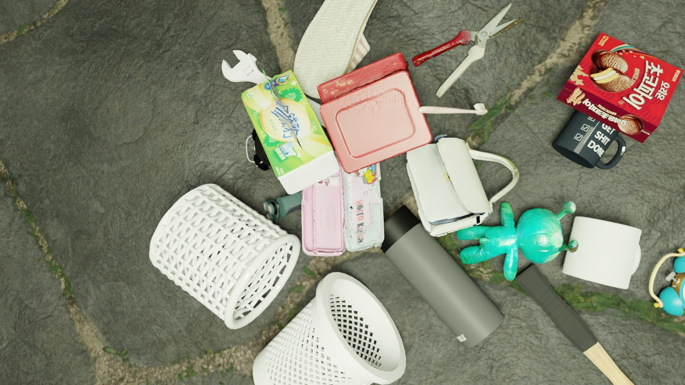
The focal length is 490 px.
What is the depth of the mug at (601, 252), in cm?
75.1
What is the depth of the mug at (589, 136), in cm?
77.4
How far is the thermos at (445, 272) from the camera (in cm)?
81.8
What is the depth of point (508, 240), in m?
0.749
